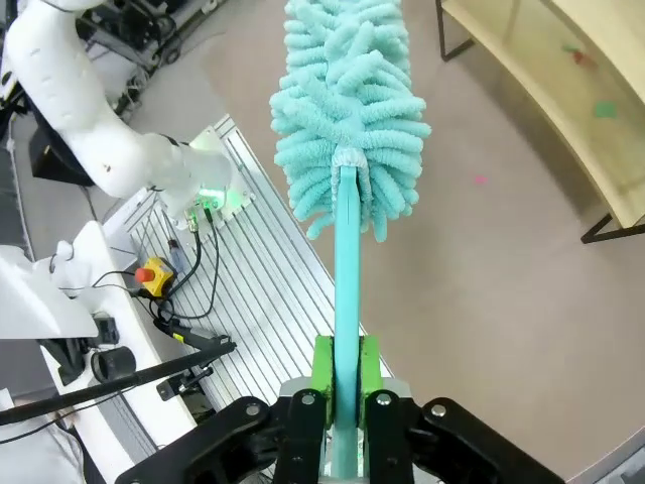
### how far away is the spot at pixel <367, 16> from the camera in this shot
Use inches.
5.4

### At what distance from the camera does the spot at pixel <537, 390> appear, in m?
0.484

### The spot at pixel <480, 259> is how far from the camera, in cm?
53.3

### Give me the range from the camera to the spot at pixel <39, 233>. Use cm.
217.4

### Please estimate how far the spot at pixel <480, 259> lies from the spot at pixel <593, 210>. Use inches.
8.1

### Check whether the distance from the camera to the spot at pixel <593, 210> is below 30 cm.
no

